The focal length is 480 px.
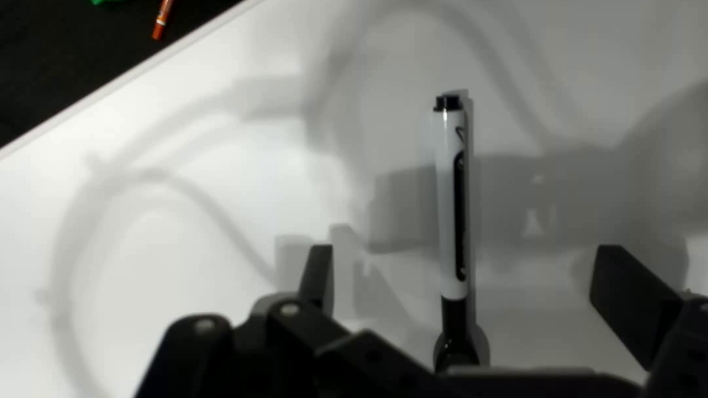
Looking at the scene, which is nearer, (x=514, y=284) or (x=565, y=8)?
(x=565, y=8)

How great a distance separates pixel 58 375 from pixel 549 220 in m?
0.21

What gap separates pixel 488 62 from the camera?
0.16 metres

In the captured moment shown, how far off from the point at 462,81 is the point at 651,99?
0.215ft

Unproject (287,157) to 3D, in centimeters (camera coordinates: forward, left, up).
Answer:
(17.6, 2.4, 1.5)

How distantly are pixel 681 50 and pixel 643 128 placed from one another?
27 mm

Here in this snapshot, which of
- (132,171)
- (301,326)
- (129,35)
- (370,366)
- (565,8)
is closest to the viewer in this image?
(370,366)

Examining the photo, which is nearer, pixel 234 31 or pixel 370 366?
pixel 370 366

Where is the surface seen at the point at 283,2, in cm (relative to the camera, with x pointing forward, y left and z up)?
(16.0, 2.3, 6.4)

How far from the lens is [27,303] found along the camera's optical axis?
201 mm

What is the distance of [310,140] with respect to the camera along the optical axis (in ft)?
0.57

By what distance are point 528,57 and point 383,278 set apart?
9.6cm

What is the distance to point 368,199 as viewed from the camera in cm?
18.0

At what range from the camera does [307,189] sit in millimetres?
180

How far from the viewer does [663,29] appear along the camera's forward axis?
157 mm

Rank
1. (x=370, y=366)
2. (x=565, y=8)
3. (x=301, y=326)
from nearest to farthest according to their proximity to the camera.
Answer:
(x=370, y=366) < (x=301, y=326) < (x=565, y=8)

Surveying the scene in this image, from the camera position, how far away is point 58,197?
0.18m

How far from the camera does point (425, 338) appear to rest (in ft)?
0.65

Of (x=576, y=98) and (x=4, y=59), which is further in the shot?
(x=4, y=59)

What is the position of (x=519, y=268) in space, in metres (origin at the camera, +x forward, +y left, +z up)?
(0.185, -0.065, -0.027)

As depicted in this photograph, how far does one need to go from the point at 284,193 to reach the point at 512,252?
0.295 feet

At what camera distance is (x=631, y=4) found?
0.15 meters

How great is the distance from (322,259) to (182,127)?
0.244 ft
